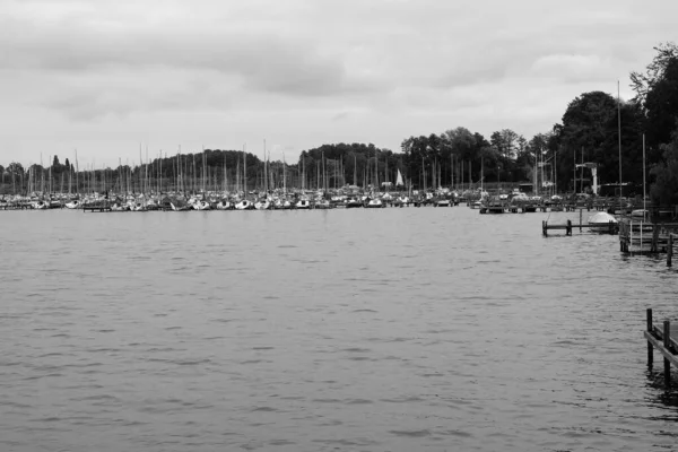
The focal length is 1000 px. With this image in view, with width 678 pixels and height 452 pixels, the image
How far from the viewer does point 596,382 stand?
2759 cm

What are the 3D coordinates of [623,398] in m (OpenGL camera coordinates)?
(7.31, -4.43, -25.70)

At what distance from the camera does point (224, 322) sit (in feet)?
132

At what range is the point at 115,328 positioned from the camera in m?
39.4

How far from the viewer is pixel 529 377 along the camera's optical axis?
28.3 metres

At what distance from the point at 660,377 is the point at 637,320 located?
431 inches

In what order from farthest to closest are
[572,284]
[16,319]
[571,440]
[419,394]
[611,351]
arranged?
[572,284] → [16,319] → [611,351] → [419,394] → [571,440]

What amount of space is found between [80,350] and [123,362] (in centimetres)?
313

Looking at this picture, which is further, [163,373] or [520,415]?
[163,373]

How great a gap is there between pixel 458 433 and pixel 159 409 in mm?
7820

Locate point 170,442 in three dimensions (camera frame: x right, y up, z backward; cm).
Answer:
(-384, -492, -2272)

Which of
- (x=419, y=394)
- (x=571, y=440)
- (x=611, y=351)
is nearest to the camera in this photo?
(x=571, y=440)

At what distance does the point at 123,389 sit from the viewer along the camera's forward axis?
28.1m

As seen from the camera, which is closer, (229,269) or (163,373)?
(163,373)

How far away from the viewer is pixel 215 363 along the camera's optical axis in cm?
3141

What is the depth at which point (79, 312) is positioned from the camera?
4494cm

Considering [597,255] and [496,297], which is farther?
[597,255]

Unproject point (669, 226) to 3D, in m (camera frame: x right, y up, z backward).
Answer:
(22.38, -0.04, -67.62)

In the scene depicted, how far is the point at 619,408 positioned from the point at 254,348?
13.4 meters

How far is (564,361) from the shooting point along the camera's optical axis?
30.6 metres

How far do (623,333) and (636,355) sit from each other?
4.33 metres

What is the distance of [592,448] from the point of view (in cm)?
2166

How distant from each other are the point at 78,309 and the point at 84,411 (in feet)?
70.1
